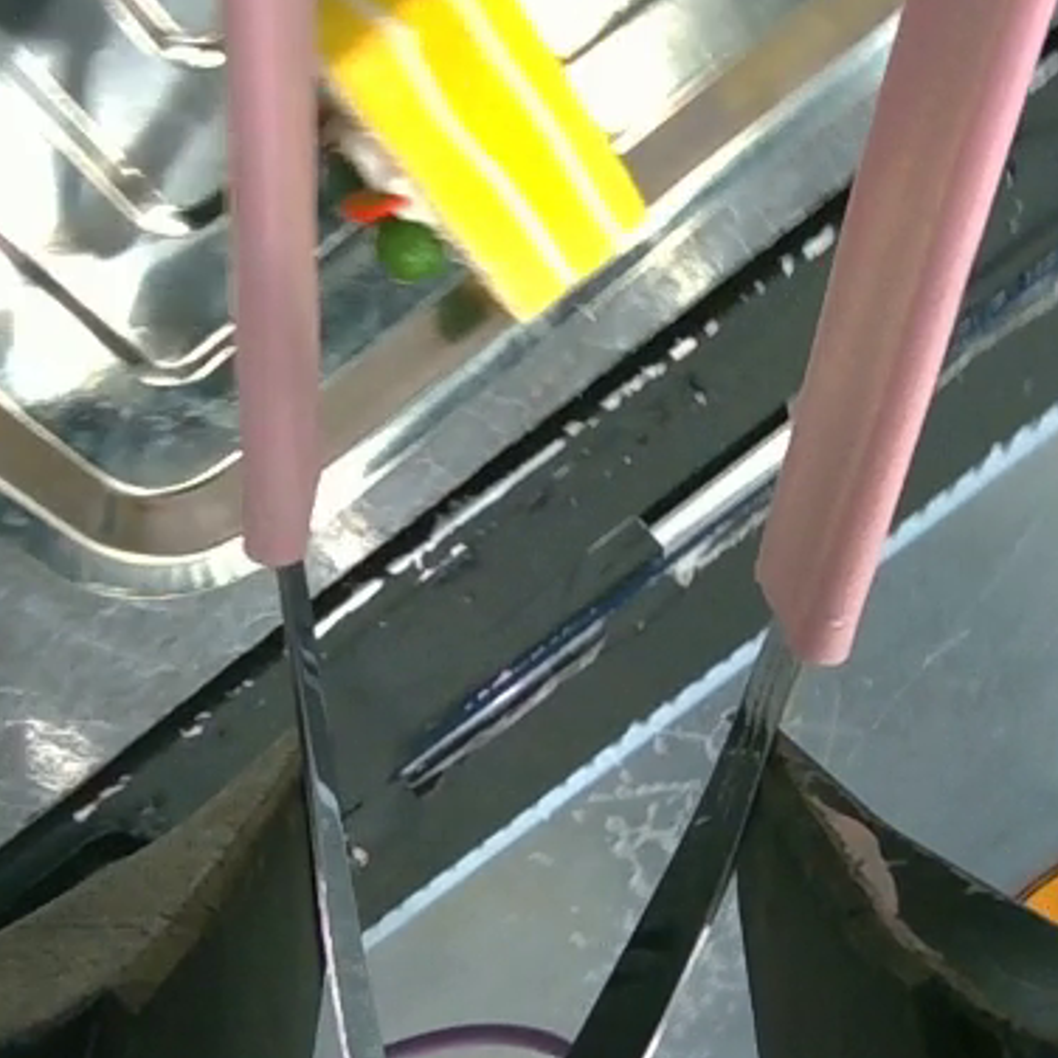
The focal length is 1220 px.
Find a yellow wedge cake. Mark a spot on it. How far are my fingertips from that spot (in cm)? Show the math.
Where the fingertips would meet: at (535, 739), depth ≈ 14.9 cm
Yellow wedge cake: at (445, 74), depth ≈ 19.7 cm
Forward = object depth − fingertip depth = 19.7 − 14.9 = 4.8 cm
Right of the fingertips ≈ -1.5 cm
Down from the fingertips ≈ -10.2 cm
Total distance = √(forward² + right² + down²) = √(4.8² + (-1.5)² + (-10.2)²) = 11.4 cm
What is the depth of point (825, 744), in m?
0.45
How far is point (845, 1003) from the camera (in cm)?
8.4
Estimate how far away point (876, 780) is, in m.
0.48
